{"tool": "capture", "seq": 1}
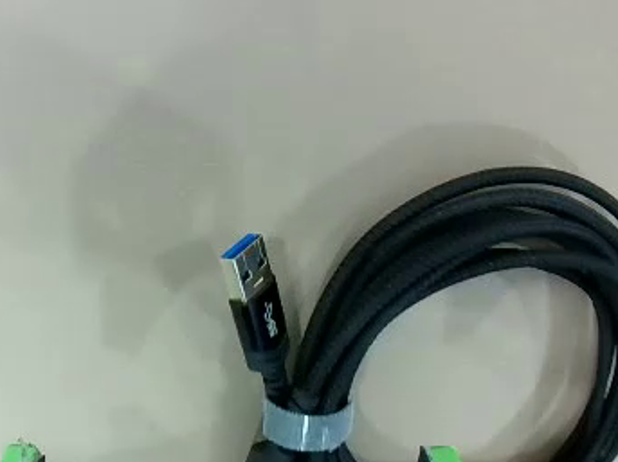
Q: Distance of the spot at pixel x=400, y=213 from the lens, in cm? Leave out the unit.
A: 16.6
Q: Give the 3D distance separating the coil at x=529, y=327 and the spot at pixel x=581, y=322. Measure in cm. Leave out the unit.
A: 1.9
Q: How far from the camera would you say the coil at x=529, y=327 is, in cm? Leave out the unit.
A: 19.4
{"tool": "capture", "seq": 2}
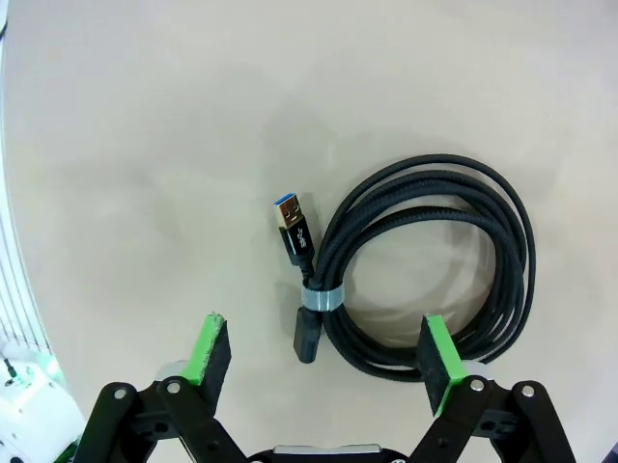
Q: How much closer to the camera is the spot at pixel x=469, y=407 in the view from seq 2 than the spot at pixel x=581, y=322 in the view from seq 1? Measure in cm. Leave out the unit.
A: 11.3
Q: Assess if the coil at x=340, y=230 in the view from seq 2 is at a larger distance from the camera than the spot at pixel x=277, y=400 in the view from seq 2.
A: no
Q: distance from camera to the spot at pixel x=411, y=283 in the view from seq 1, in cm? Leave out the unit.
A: 16.1
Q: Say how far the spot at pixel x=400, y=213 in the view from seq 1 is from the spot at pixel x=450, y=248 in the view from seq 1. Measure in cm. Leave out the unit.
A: 1.6
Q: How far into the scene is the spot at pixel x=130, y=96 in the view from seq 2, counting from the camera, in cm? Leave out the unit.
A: 16.2
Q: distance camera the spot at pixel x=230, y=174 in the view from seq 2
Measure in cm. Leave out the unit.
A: 17.3
